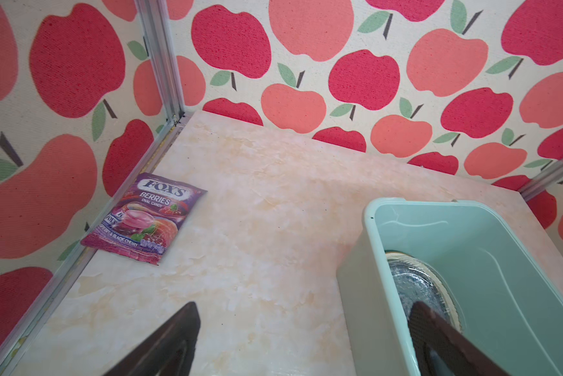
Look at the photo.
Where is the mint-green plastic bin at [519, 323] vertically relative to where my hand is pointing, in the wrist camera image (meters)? down: 0.214 meters
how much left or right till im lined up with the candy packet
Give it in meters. left: 0.279 meters
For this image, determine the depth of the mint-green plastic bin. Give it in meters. 0.312 meters
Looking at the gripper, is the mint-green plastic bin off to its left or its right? right
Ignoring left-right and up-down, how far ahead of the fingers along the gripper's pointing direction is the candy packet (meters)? 0.237 meters
